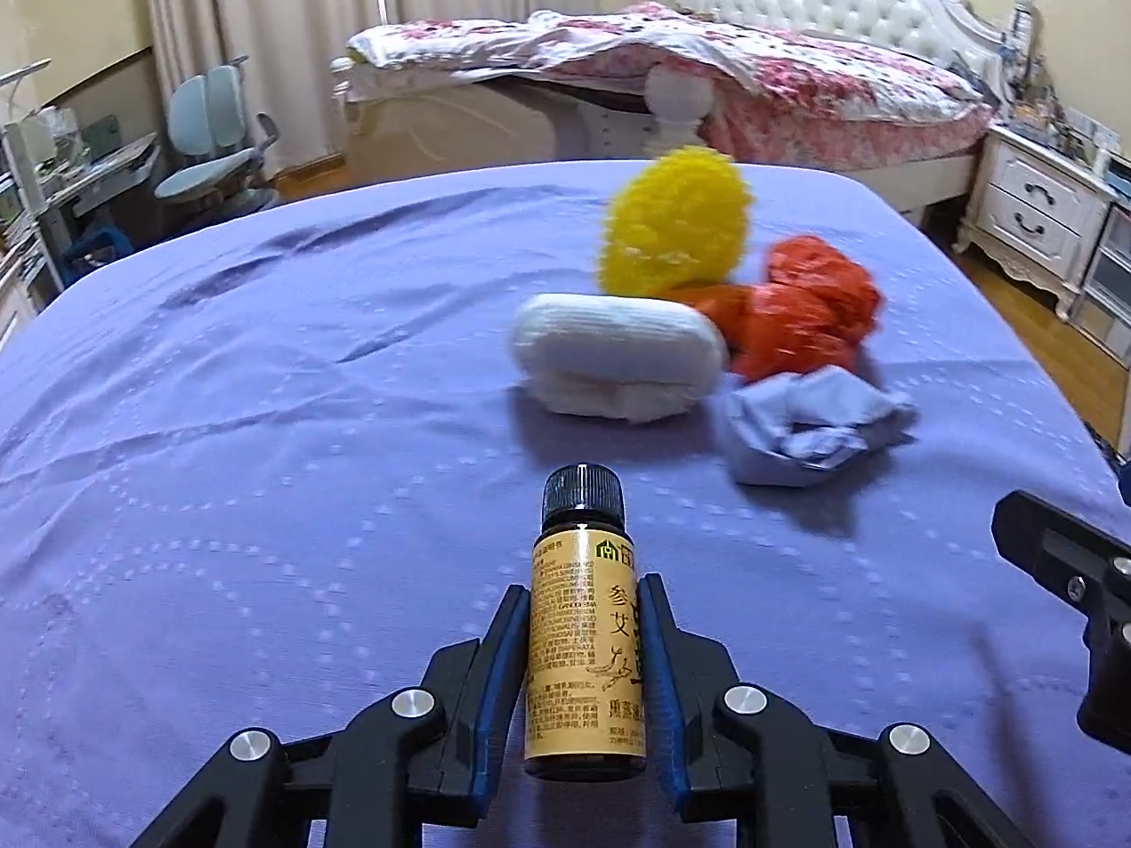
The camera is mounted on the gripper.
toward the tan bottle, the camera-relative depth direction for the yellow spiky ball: closer
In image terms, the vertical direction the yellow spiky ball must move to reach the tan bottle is down.
